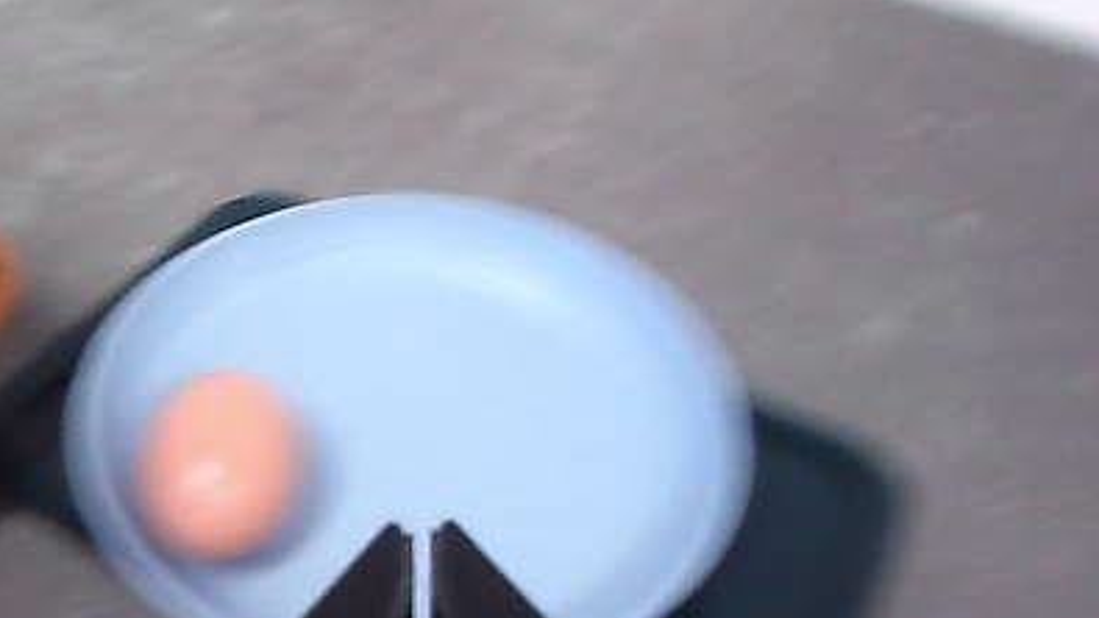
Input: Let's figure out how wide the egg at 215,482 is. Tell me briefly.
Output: I'd put it at 0.046 meters.
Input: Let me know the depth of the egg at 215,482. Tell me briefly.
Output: About 0.345 meters.
